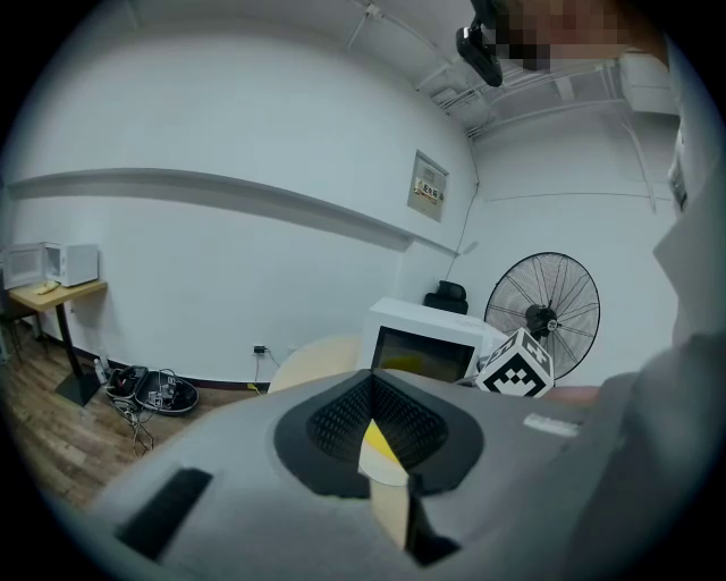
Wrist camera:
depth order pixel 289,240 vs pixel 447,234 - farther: Pixel 447,234.
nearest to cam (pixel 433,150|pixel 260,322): Pixel 260,322.
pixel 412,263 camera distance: 1.5 metres.
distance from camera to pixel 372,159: 1.0 metres.
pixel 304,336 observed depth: 1.2 metres.
